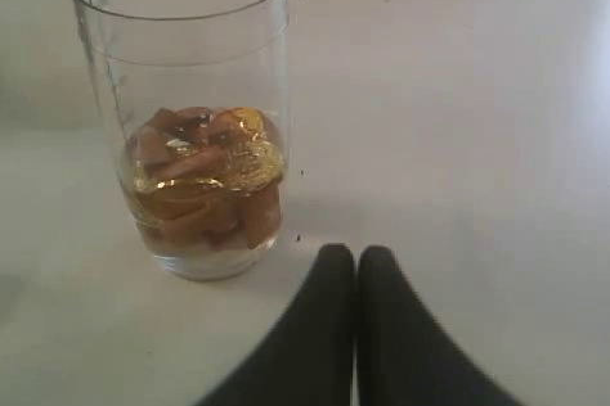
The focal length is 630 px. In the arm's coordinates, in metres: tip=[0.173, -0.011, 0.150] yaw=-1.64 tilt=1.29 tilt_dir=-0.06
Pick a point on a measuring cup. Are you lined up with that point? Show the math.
Measuring cup: pixel (192, 111)
Going straight down, the gripper lands: below the image
Offset right in the image ≈ -0.066 m
Offset up in the image ≈ 0.143 m
Image right, in the arm's axes = (cos(yaw), sin(yaw)) = (cos(-1.64), sin(-1.64)) = (-0.069, -0.998)
Image up, in the arm's axes = (-sin(yaw), cos(yaw)) = (0.998, -0.069)
Move = offset right * image right + offset up * image up = -0.066 * (-0.069, -0.998) + 0.143 * (0.998, -0.069) = (0.147, 0.056) m
Goal = tip + move = (0.173, -0.011) + (0.147, 0.056) = (0.320, 0.045) m
Distance to move = sqrt(0.147^2 + 0.056^2) = 0.157 m
Lined up (within 0.02 m)? 0.157 >= 0.02, so no
